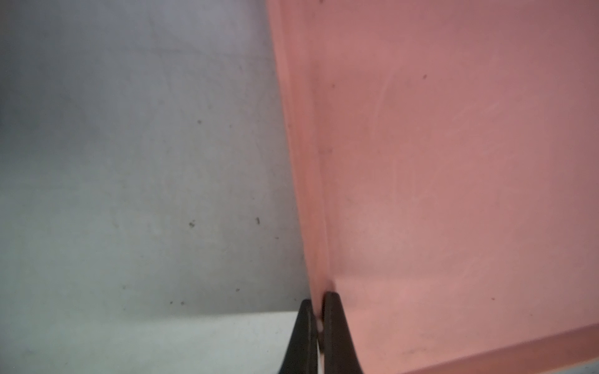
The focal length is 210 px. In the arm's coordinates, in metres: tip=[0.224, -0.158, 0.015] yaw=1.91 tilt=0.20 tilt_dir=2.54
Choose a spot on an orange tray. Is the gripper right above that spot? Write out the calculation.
Orange tray: pixel (441, 99)
Where the gripper would land: (304, 304)
Gap right in the image ≈ 0.047 m
Gap up in the image ≈ 0.081 m
Image right, in the arm's axes = (cos(yaw), sin(yaw)) = (cos(1.91), sin(1.91)) = (-0.333, 0.943)
Image up, in the arm's axes = (-sin(yaw), cos(yaw)) = (-0.943, -0.333)
Move = gap right × image right + gap up × image up = 0.047 × (-0.333, 0.943) + 0.081 × (-0.943, -0.333) = (-0.092, 0.017) m
Target = tip + move = (0.224, -0.158) + (-0.092, 0.017) = (0.132, -0.141) m
Length of the move = √((-0.092)² + 0.017²) = 0.094 m
Lined up (within 0.02 m)? 0.094 ≥ 0.02, so no
